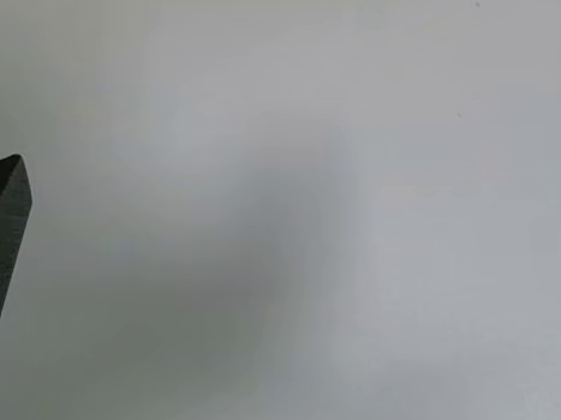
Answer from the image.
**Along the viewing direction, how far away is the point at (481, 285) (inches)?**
10.2 in.

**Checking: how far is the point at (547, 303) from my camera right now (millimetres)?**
261 mm.

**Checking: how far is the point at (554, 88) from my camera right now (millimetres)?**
281 mm.

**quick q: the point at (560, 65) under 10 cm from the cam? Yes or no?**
No.

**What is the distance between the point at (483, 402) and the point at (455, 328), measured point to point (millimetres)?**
25 mm.

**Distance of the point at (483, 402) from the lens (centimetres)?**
25.1 cm.

